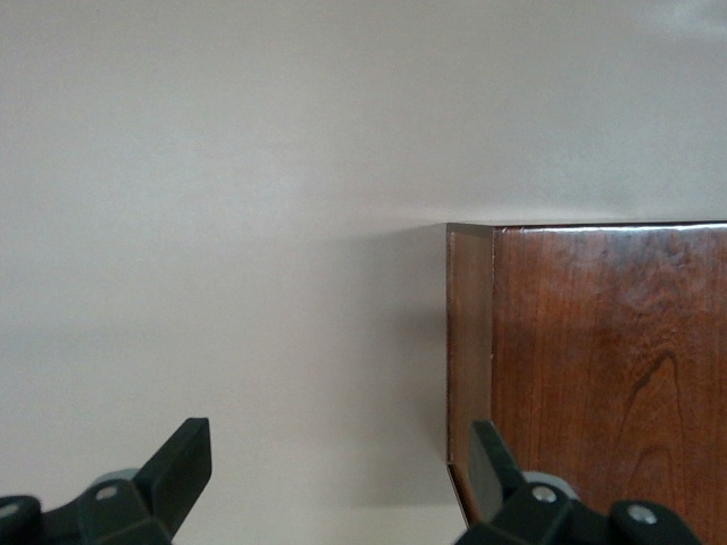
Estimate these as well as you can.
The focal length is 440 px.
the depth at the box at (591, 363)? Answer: 393 millimeters.
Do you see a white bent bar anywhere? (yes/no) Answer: No.
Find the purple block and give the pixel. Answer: No purple block in view.
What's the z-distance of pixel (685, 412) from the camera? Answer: 401 millimeters.
